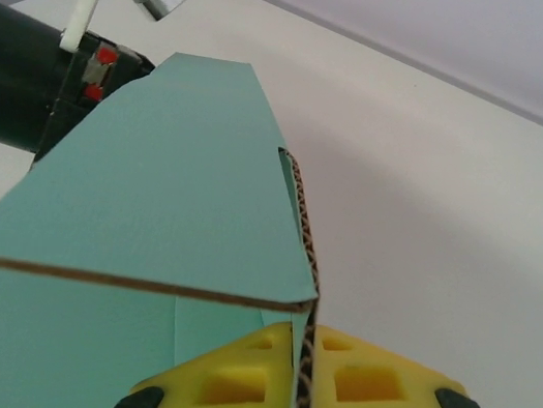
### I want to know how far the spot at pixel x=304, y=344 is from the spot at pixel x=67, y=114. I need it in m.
Close to 0.134 m.

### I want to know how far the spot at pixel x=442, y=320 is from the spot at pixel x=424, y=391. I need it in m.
Close to 0.269 m.

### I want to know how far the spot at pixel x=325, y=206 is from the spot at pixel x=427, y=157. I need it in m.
Close to 0.128 m.

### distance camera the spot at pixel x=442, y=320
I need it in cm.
Looks like 30.3 cm.

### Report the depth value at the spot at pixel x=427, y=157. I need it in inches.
The spot at pixel x=427, y=157 sits about 16.0 in away.

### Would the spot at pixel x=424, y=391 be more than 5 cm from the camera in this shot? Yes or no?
yes

